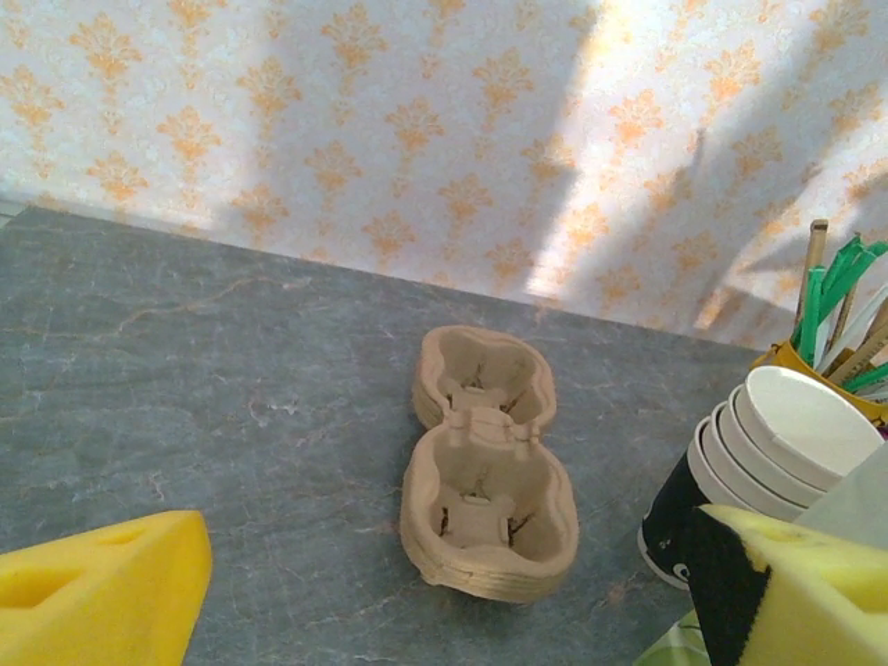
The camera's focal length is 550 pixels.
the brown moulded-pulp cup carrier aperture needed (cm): 10
